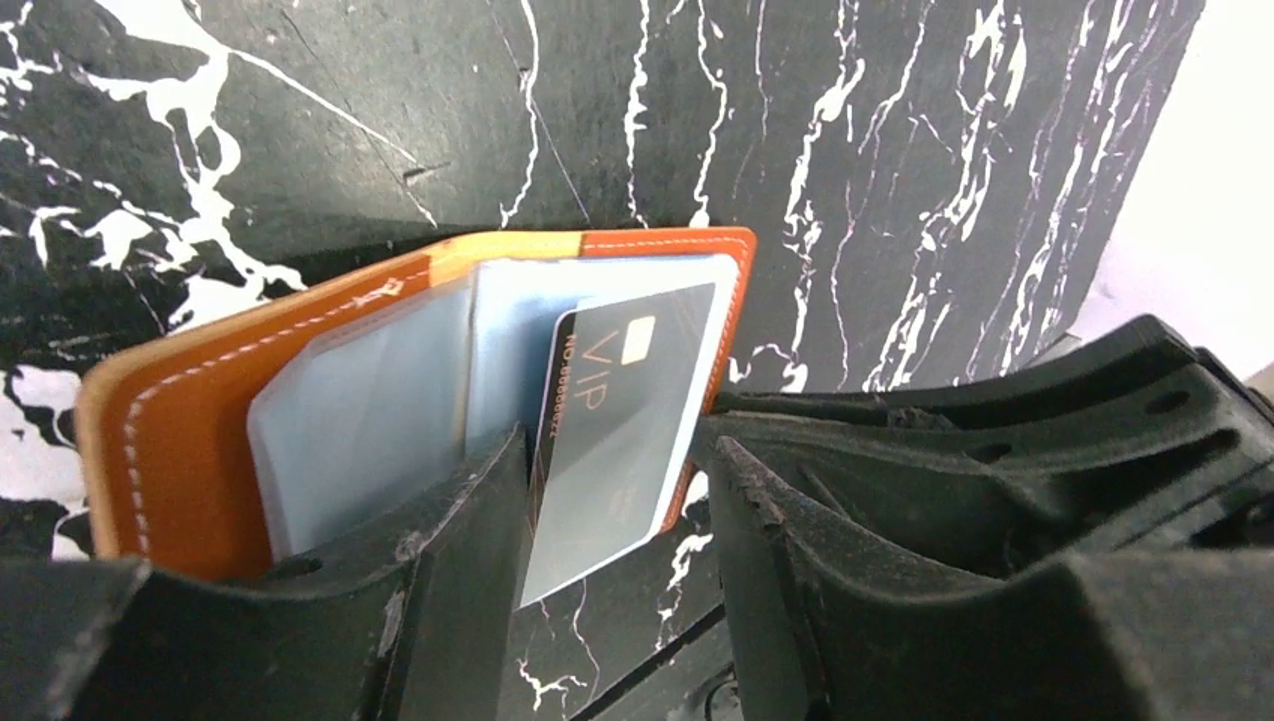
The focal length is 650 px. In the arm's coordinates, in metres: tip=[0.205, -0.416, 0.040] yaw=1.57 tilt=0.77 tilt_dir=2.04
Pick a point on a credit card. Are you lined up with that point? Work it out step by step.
Credit card: at (624, 421)
Where the gripper would land, going straight down: (595, 429)
Error right in the image ~ 0.009 m
Error up in the image ~ -0.002 m
Image right, in the arm's axes = (cos(yaw), sin(yaw)) = (cos(1.57), sin(1.57)) = (0.001, 1.000)
Image up, in the arm's axes = (-sin(yaw), cos(yaw)) = (-1.000, 0.001)
Move = error right * image right + error up * image up = 0.009 * (0.001, 1.000) + (-0.002) * (-1.000, 0.001) = (0.002, 0.009) m
Goal = tip + move = (0.205, -0.416) + (0.002, 0.009) = (0.207, -0.407) m
Length of the move = sqrt(0.002**2 + 0.009**2) = 0.009 m
Lined up (within 0.02 m)? 0.009 < 0.02, so yes
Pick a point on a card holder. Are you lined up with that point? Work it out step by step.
Card holder: at (181, 436)
Where the gripper would land, going straight down: (595, 429)
Error right in the image ~ -0.076 m
Error up in the image ~ 0.034 m
Image right, in the arm's axes = (cos(yaw), sin(yaw)) = (cos(1.57), sin(1.57)) = (0.001, 1.000)
Image up, in the arm's axes = (-sin(yaw), cos(yaw)) = (-1.000, 0.001)
Move = error right * image right + error up * image up = -0.076 * (0.001, 1.000) + 0.034 * (-1.000, 0.001) = (-0.034, -0.076) m
Goal = tip + move = (0.205, -0.416) + (-0.034, -0.076) = (0.171, -0.492) m
Length of the move = sqrt((-0.034)**2 + (-0.076)**2) = 0.083 m
Lined up (within 0.02 m)? 0.083 >= 0.02, so no
